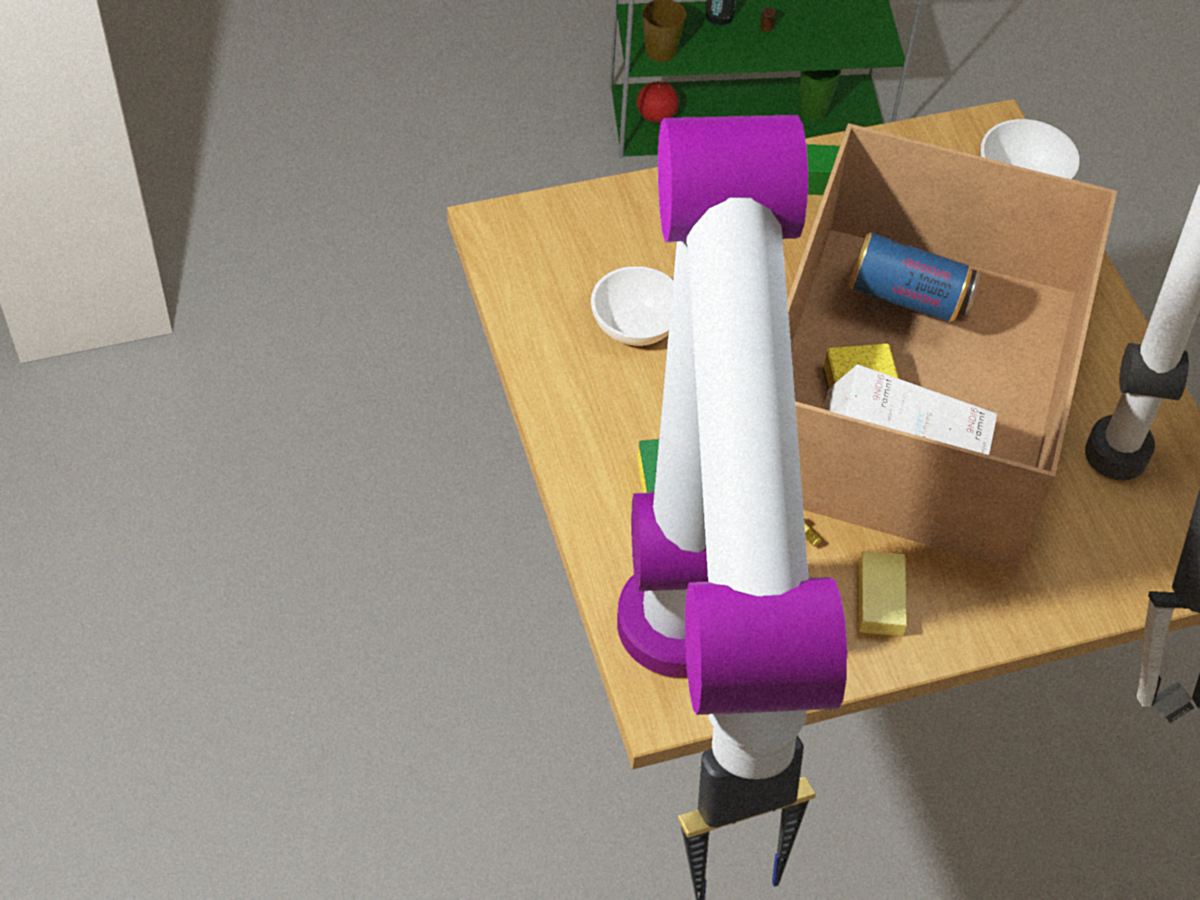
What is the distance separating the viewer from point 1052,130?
227.4 centimetres

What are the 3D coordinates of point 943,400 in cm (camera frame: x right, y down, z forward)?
(35.2, -5.1, 193.6)

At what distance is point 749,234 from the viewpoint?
4.523 feet

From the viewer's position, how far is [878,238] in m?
2.07

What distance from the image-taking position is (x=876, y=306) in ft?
7.08

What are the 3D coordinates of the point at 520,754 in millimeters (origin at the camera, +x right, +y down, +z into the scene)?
(-120, 461, 2860)

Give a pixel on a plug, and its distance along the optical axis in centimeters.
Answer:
(1173, 702), 166.5 centimeters

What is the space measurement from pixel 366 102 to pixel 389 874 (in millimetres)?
1591

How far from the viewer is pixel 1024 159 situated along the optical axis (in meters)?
2.30

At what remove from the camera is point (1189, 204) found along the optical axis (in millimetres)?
3586

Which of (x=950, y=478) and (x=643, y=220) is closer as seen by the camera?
(x=950, y=478)

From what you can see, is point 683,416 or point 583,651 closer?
point 683,416

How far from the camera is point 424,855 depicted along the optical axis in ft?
9.05

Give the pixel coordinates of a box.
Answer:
(882, 593)

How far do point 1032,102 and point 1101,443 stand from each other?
1873 millimetres

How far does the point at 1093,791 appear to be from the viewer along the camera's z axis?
2861 mm

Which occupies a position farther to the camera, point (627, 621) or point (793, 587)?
point (627, 621)

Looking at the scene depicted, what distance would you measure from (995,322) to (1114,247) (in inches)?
58.00

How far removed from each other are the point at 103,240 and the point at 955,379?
5.164 ft
